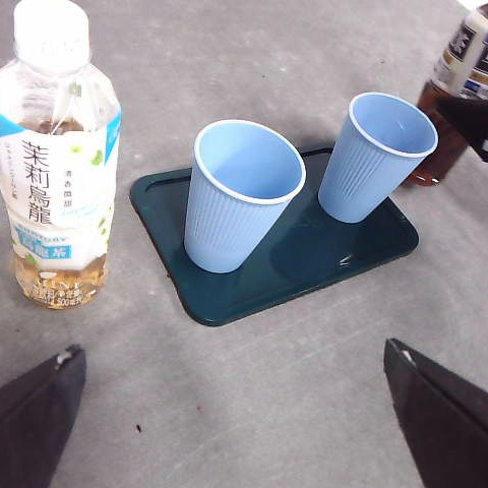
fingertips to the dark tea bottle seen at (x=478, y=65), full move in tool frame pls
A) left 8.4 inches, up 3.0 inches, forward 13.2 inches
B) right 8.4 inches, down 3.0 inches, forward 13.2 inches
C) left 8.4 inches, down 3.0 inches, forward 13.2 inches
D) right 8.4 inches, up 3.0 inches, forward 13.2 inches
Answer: D
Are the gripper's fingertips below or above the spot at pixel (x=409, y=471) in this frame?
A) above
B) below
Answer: A
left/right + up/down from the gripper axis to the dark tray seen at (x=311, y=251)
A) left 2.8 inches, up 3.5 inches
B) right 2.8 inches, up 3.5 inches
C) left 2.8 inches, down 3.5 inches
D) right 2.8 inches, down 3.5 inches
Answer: D
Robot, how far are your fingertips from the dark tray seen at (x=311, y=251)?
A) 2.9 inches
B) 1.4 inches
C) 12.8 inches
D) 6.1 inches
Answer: C
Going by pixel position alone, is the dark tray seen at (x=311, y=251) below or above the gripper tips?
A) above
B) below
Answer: A
